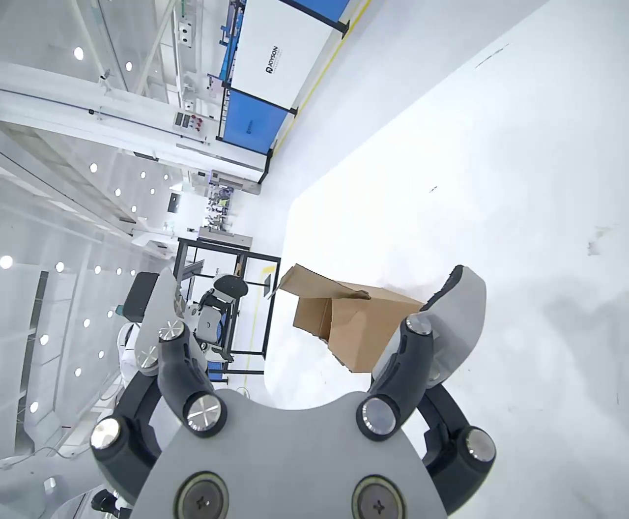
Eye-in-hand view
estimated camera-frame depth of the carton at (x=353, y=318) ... 246 millimeters
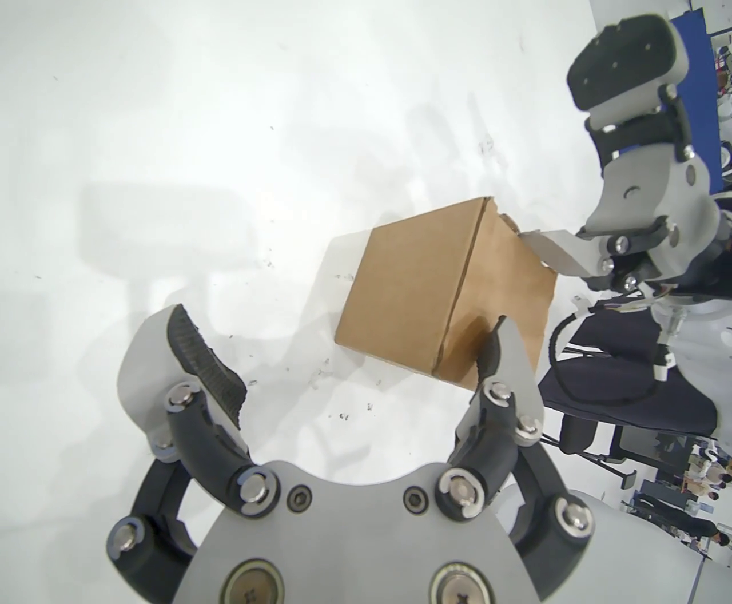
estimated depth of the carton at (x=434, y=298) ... 116 millimeters
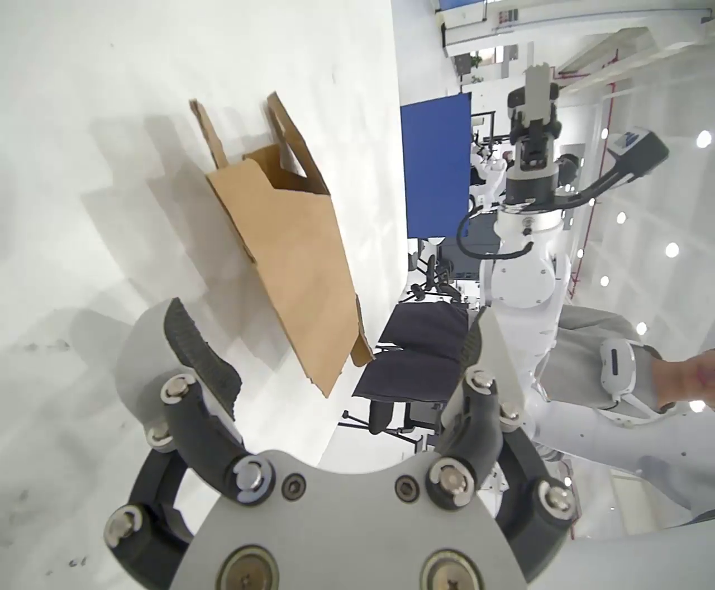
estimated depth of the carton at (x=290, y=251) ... 140 millimeters
